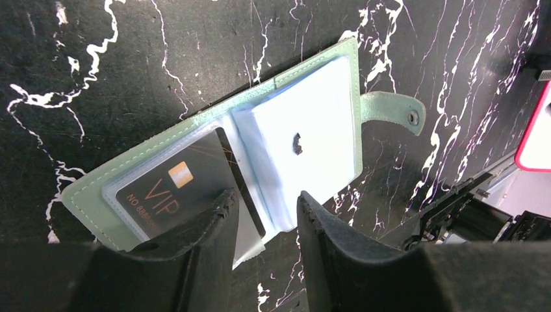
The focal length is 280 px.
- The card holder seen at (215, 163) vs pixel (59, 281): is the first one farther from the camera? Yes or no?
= Yes
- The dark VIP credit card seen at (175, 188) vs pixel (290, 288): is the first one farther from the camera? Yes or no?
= No
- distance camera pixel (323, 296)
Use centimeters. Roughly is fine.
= 7
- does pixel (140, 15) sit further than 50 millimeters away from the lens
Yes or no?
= Yes
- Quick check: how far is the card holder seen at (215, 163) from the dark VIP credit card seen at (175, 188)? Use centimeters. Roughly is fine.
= 2
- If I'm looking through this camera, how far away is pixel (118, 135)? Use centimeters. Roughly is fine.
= 11
